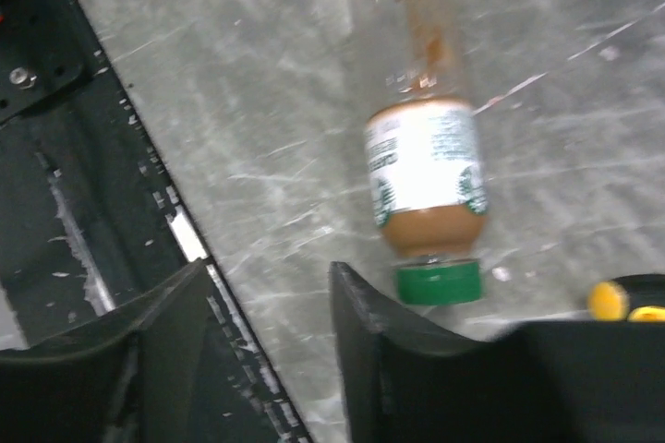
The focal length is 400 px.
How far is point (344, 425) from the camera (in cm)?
21.5
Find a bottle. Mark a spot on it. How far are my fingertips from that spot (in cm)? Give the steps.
Where the fingertips would meet: at (269, 270), depth ≈ 14.9 cm
Bottle: at (420, 131), depth ≈ 18.5 cm
Forward = object depth - fingertip depth = 18.5 - 14.9 = 3.6 cm
Right of the fingertips ≈ 6.8 cm
Down from the fingertips ≈ -6.0 cm
Total distance = sqrt(forward^2 + right^2 + down^2) = sqrt(3.6^2 + 6.8^2 + (-6.0)^2) = 9.8 cm
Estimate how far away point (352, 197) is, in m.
0.23
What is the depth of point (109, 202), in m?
0.24
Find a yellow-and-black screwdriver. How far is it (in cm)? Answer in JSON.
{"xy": [630, 297], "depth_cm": 18.6}
